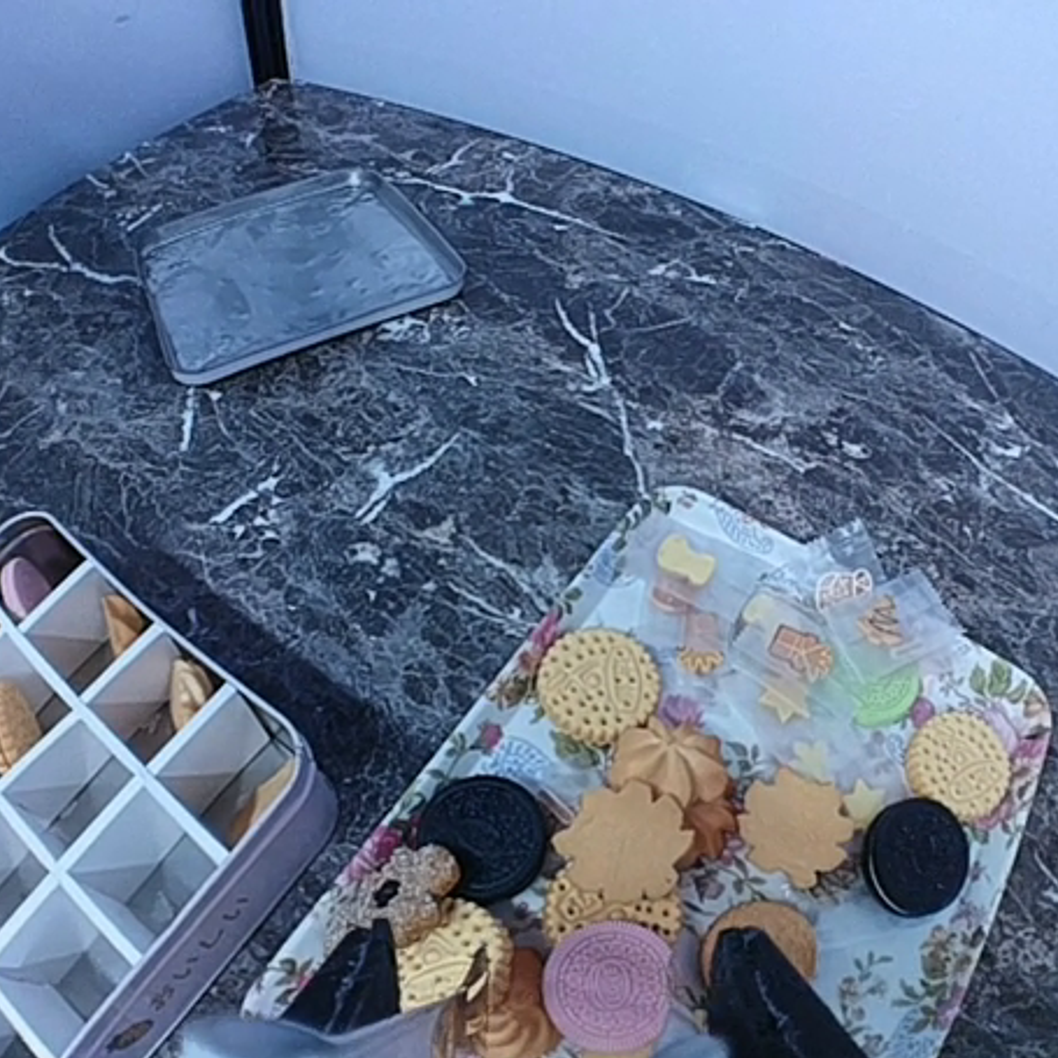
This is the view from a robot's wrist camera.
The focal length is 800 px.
Reading the photo left to right like a line of English text, do you come to the flower-patterned tray seen at <891, 975> after or before the photo's centre? Answer: after
Left or right: which direction should I push the flower-patterned tray seen at <891, 975> to close its gap with the photo's centre line? Answer: left
